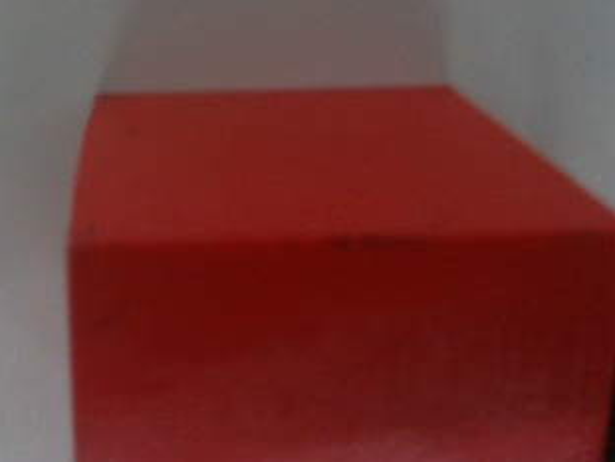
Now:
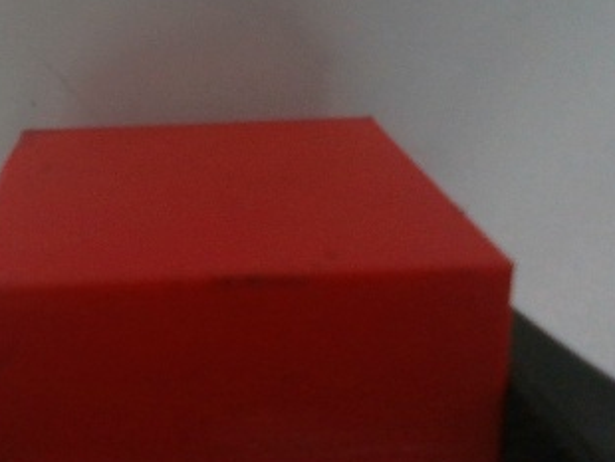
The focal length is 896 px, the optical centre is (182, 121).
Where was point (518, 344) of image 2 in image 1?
on the gripper
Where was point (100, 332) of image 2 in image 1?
moved
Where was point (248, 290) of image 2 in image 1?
moved
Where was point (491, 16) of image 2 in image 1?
out of view
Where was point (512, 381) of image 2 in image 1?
on the gripper
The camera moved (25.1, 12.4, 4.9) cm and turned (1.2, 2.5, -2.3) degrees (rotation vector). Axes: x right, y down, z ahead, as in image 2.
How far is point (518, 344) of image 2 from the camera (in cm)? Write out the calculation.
In image 1: it moves with the camera, so can't triangulate
Depth by eye ≈ 9.1 cm
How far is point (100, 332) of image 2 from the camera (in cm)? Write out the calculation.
In image 1: it moved, so can't triangulate
Depth by eye ≈ 8.3 cm
